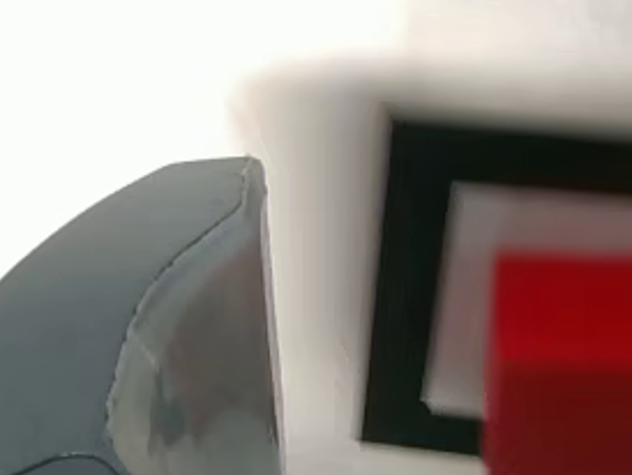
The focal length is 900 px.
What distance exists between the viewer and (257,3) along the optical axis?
19.3 cm

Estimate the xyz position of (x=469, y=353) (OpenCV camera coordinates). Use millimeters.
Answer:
(40, 30, 238)

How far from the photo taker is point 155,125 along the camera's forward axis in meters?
0.21

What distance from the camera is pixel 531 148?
204mm

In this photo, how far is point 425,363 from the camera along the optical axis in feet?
0.79

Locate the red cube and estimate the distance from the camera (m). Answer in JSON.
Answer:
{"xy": [589, 370], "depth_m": 0.188}

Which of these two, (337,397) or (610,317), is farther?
(337,397)

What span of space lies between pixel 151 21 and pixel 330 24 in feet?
0.13

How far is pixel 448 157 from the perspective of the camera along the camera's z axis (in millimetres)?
208

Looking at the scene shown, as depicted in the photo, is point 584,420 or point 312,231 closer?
point 584,420

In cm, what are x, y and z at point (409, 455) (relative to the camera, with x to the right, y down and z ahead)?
(2.7, 6.3, 26.2)

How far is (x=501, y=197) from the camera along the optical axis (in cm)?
21.2

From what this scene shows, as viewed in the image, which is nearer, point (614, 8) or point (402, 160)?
point (614, 8)

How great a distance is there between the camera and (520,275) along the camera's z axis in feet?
0.70

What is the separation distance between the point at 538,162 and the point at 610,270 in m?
0.03

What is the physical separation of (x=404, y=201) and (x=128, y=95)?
0.07 meters

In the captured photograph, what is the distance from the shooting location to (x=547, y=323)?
198mm
